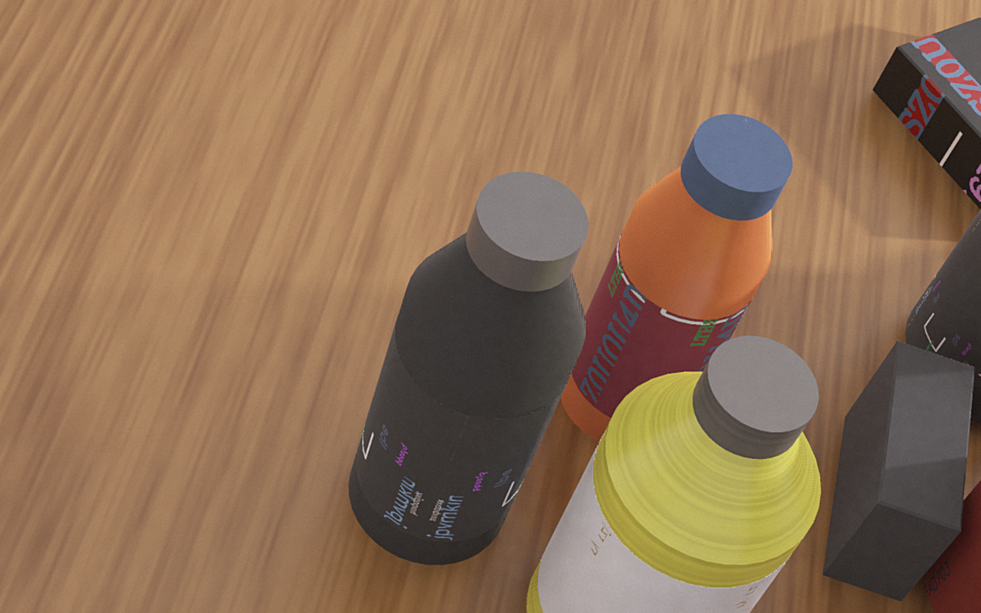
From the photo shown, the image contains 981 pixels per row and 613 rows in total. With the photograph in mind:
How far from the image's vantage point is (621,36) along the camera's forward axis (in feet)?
2.372

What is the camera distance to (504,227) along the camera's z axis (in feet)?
1.503

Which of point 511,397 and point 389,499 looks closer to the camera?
point 511,397

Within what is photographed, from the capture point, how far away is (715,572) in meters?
0.475

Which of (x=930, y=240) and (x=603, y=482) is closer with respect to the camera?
(x=603, y=482)

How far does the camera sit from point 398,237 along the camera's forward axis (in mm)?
634

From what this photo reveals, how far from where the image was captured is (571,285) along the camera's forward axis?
1.579ft

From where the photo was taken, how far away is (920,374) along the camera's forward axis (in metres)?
0.585

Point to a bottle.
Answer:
(681,267)

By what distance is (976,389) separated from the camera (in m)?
0.623

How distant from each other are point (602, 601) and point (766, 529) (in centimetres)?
5.9

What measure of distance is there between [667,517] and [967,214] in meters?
0.290

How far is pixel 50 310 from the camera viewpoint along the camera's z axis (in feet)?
1.911

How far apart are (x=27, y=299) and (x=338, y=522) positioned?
0.417ft

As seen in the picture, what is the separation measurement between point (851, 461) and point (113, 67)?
0.299 metres

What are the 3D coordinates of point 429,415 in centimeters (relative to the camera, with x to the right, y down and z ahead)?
(-1.7, 3.1, 49.8)

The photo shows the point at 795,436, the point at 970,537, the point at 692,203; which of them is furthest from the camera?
the point at 970,537

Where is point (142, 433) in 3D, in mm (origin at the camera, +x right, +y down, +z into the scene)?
(-110, 40, 562)
